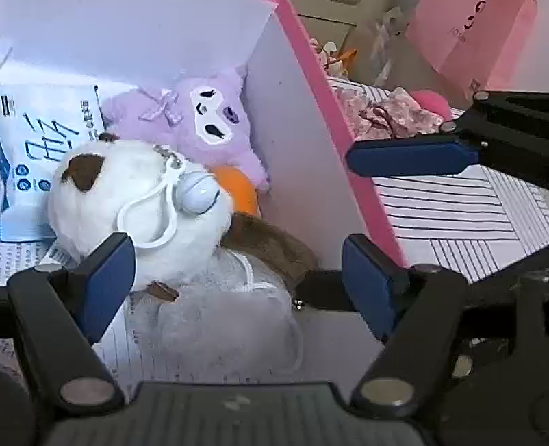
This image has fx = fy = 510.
The range from the camera to the spot at pixel x=320, y=22 is 132 centimeters.
Measured point to point, the spot at pixel x=187, y=310 and the spot at pixel x=416, y=64 are 116 centimeters apart.
The distance from the spot at pixel x=89, y=14 to the spot at pixel x=337, y=118 is 18 centimeters.
Looking through the camera, the spot at pixel x=177, y=310 is about 24 centimeters away.
The spot at pixel x=177, y=310 lies at a distance from the spot at pixel x=252, y=185 of about 11 centimeters.
The picture puts the spot at pixel x=416, y=64 at a depth of 123 centimeters.
